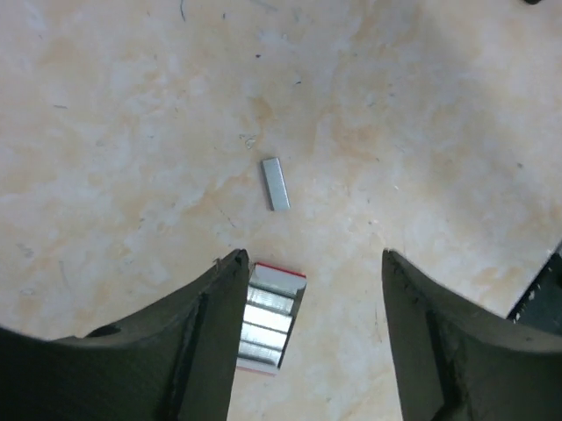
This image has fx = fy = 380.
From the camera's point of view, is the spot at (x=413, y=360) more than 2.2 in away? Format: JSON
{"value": true}
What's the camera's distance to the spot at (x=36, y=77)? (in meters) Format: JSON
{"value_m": 0.245}
